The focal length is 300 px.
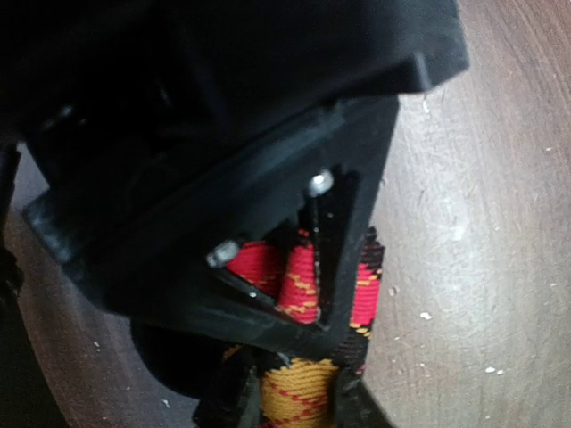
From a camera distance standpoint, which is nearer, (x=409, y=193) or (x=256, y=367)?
(x=256, y=367)

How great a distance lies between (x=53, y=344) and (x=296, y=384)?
0.508ft

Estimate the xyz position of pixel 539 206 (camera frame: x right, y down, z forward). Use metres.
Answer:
(0.112, -0.008, 0.105)

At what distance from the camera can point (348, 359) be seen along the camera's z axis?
90 millimetres

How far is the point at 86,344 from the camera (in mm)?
128

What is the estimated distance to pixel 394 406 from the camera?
11.6 cm

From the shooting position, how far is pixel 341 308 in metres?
0.08

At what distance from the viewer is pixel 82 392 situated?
131mm

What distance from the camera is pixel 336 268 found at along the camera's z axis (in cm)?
7.2

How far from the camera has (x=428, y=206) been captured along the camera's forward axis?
4.32 inches

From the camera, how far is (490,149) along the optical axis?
0.347 ft

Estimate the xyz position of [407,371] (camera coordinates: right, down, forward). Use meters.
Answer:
(0.050, 0.065, 0.114)

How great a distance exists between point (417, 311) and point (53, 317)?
7.46 inches

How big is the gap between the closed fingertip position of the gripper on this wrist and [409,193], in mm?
80

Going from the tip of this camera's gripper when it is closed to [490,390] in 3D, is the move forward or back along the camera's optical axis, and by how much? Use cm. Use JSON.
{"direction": "forward", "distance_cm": 1.9}

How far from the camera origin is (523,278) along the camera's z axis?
0.11 metres

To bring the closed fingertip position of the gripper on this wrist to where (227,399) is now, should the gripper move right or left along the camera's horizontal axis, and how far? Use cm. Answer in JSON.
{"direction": "left", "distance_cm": 1.8}

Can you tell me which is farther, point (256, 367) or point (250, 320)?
point (256, 367)

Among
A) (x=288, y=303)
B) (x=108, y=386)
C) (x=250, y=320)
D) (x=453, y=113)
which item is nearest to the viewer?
(x=250, y=320)

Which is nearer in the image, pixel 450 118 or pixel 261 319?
pixel 261 319

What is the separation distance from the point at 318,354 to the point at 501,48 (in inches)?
6.00

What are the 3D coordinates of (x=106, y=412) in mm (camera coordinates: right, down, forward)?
(-111, 112, 131)

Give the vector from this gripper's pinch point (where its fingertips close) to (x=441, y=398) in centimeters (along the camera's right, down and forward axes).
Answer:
(6.9, 3.0, 2.1)

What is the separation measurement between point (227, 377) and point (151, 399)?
88 mm

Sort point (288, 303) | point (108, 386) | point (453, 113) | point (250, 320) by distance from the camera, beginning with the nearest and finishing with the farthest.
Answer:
1. point (250, 320)
2. point (288, 303)
3. point (453, 113)
4. point (108, 386)

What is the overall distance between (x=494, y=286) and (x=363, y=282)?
0.07 m

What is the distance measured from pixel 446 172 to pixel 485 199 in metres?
0.02
